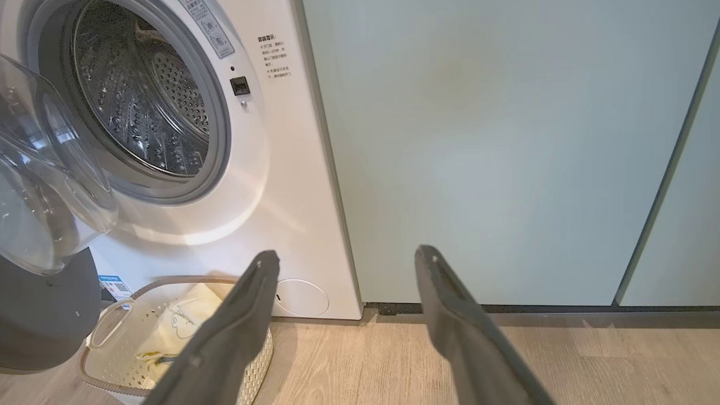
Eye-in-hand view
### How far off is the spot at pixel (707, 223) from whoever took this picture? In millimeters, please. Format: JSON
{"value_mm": 442}

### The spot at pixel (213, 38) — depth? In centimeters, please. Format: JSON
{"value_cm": 40.3}

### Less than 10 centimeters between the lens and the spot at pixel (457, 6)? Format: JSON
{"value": false}

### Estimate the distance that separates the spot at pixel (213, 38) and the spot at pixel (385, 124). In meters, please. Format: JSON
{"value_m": 0.237}

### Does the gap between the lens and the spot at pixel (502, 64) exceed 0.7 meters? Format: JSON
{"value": false}

